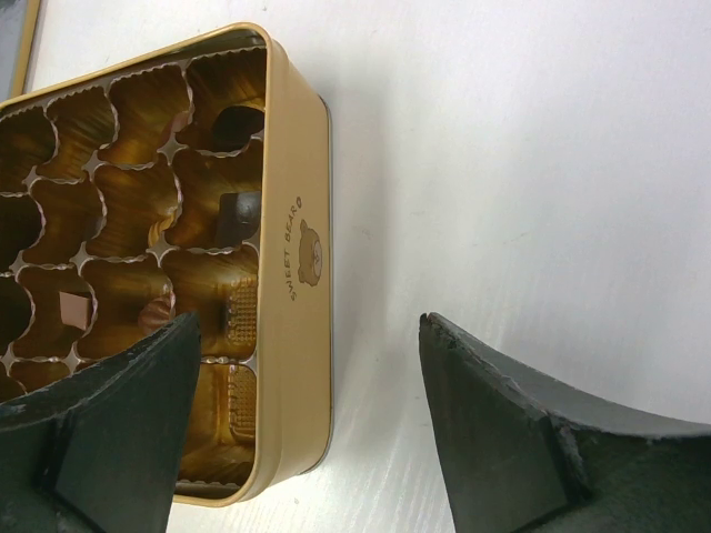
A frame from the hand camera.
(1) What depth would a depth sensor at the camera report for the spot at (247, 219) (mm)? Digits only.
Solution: 216
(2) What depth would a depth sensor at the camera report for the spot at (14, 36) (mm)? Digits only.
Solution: 338
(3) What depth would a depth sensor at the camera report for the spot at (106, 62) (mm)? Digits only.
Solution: 303
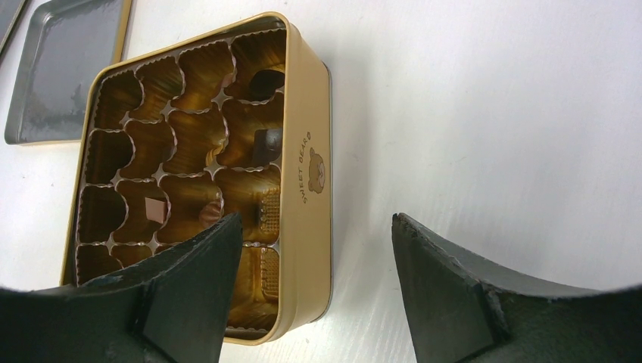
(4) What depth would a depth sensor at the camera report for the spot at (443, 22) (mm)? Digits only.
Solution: 211
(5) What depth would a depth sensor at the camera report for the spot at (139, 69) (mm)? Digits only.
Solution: 246
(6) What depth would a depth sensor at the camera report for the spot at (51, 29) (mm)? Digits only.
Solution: 413
